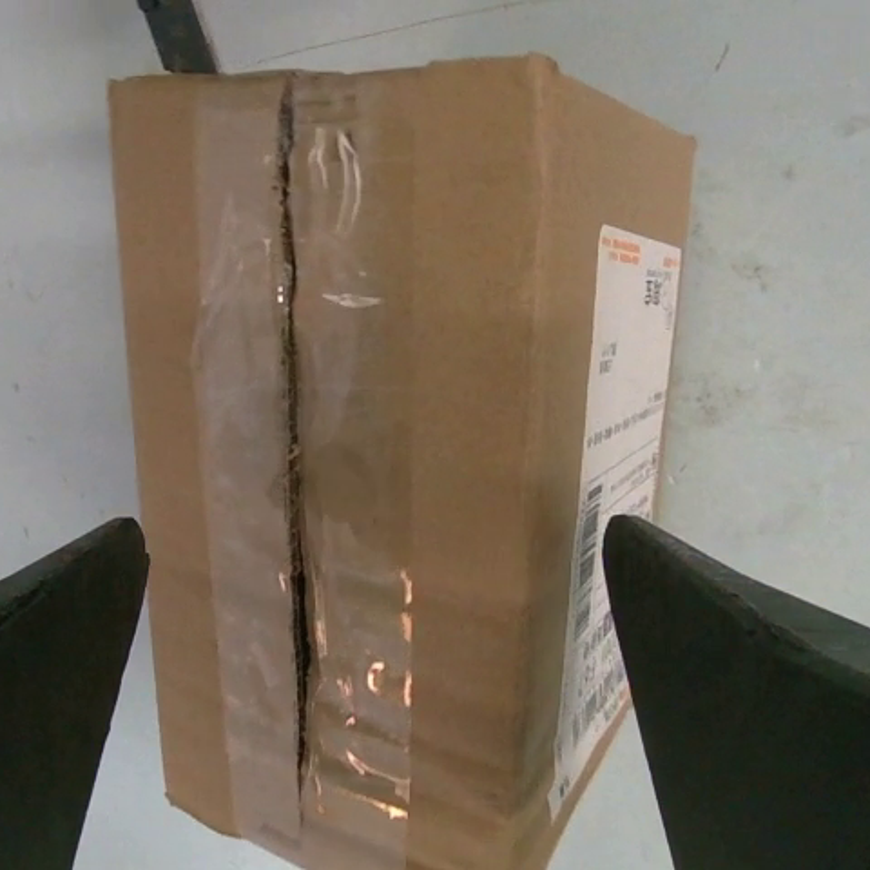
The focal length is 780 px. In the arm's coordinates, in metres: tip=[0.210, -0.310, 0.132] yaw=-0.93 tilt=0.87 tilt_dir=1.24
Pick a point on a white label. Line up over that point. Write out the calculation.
White label: pixel (638, 261)
Where the gripper would land: (373, 529)
Error right in the picture ≈ 0.034 m
Error up in the picture ≈ 0.051 m
Picture right, in the arm's axes = (cos(yaw), sin(yaw)) = (cos(-0.93), sin(-0.93)) = (0.598, -0.802)
Picture up, in the arm's axes = (-sin(yaw), cos(yaw)) = (0.802, 0.598)
Move = error right × picture right + error up × picture up = 0.034 × (0.598, -0.802) + 0.051 × (0.802, 0.598) = (0.061, 0.003) m
Target = tip + move = (0.210, -0.310) + (0.061, 0.003) = (0.271, -0.307) m
Distance to move = √(0.061² + 0.003²) = 0.061 m
Lined up before the move (within 0.02 m)? 0.061 ≥ 0.02, so no
